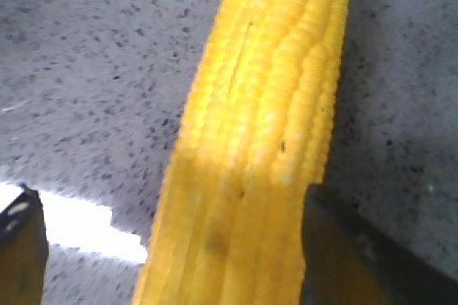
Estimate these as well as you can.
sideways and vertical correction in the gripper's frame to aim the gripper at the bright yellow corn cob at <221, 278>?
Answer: right: 1.4cm / down: 3.3cm
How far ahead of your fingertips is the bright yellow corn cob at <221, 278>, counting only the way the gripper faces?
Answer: 1.8cm
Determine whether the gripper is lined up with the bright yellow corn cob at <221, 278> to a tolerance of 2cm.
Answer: no
